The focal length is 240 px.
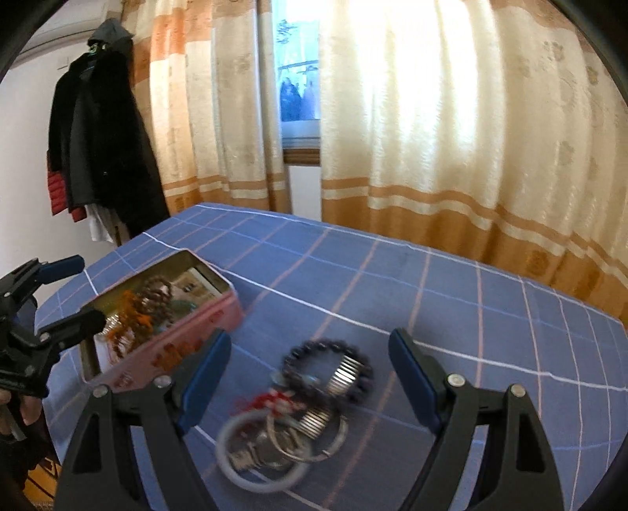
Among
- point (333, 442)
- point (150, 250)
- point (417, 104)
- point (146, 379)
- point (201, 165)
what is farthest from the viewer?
point (201, 165)

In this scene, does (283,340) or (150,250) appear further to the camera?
(150,250)

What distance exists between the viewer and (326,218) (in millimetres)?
801

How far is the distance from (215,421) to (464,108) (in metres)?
0.81

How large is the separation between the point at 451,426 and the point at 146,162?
124.7cm

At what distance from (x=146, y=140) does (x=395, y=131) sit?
1094mm

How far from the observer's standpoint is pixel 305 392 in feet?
0.57

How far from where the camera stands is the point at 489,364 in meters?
0.18

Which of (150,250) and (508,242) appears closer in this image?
(150,250)

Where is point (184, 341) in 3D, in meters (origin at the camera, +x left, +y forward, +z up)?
(0.121, 0.210, -0.073)

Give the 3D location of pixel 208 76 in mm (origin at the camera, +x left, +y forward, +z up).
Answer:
(407, 697, 793)

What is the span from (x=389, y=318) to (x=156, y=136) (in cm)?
122.9

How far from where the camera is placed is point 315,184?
0.86 metres

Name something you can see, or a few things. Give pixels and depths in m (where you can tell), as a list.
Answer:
- dark bead bracelet (326, 366)
- white bangle (255, 456)
- blue checked counter (432, 283): 0.301 m
- pink tin (165, 326)

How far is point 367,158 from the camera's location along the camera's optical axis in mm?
692

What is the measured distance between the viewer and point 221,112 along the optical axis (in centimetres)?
68.6

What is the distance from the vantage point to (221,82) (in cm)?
61.8

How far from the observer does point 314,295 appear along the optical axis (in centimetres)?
29.8
